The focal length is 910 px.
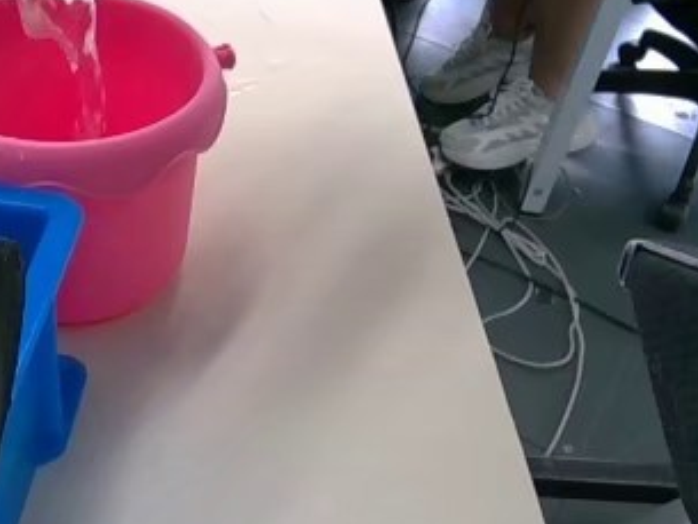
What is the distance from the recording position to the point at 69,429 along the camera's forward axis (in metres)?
0.289

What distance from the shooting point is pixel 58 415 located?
0.272m

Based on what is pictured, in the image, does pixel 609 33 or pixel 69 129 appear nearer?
pixel 69 129

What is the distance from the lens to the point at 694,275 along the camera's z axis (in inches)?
3.52

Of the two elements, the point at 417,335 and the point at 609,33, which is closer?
the point at 417,335

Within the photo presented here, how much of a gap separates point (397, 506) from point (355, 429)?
0.113 feet

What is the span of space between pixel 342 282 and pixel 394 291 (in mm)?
22

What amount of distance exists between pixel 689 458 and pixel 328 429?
234mm

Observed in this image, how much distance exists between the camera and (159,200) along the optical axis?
0.982 ft

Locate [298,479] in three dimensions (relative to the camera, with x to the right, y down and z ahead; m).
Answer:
(-0.017, 0.073, 0.298)

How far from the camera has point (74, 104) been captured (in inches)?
13.65

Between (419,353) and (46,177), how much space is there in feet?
0.518

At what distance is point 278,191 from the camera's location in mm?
419

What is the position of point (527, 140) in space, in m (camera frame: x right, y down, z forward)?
(0.279, -0.192, 1.466)

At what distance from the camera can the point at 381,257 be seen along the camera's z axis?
395 mm

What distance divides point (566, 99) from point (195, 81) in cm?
112.7

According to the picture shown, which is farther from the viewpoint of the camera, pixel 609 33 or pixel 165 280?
pixel 609 33

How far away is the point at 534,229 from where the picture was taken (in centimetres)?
148.4

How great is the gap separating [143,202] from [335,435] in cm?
10.5

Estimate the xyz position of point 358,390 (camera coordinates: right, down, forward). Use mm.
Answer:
(3, 48, 334)

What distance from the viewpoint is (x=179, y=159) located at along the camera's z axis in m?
0.292
